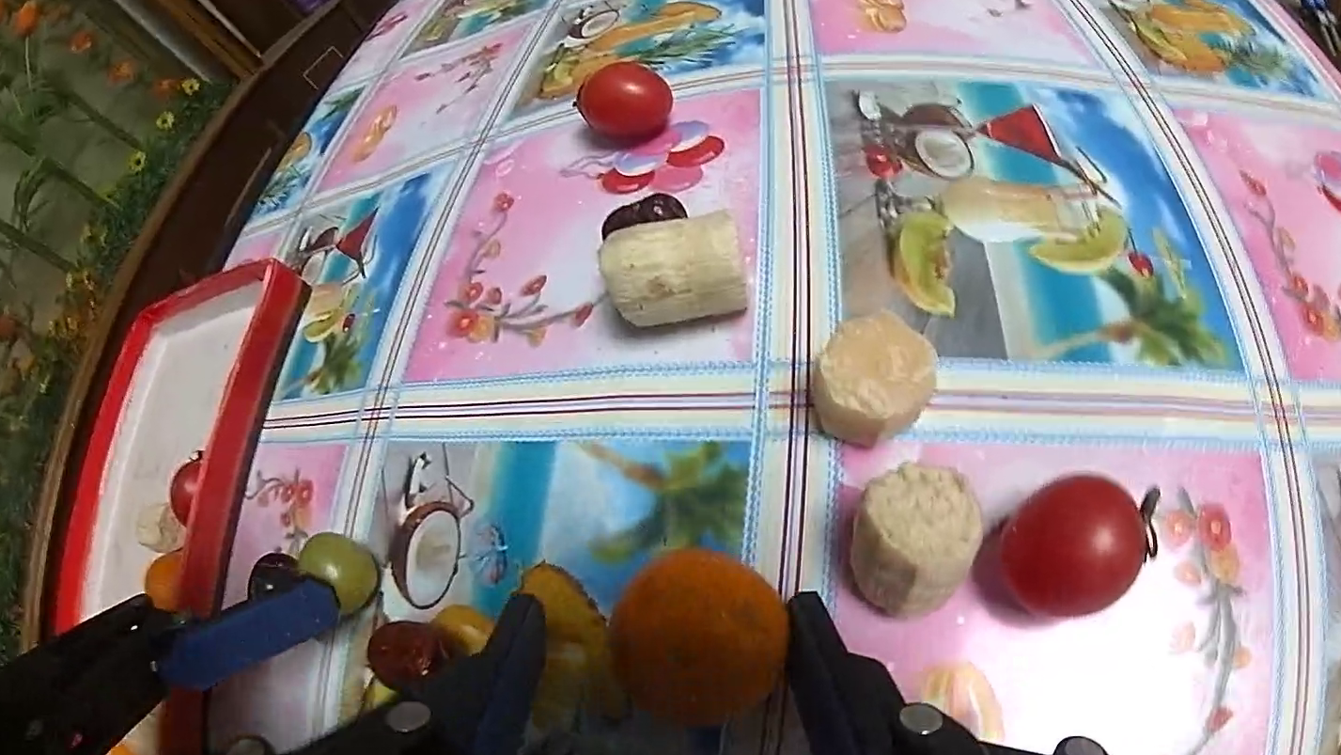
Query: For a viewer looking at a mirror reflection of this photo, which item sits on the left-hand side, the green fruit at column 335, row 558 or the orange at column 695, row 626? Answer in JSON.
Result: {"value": "the orange"}
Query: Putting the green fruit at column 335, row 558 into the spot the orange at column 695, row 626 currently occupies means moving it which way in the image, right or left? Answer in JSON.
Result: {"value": "right"}
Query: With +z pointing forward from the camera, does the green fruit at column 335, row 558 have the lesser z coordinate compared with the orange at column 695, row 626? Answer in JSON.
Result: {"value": "no"}
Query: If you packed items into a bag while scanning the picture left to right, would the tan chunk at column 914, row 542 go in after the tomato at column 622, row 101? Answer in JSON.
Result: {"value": "yes"}
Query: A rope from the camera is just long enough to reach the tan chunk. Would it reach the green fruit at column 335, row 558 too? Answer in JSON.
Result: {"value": "no"}
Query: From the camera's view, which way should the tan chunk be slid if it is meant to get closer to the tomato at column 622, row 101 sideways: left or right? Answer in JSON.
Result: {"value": "left"}
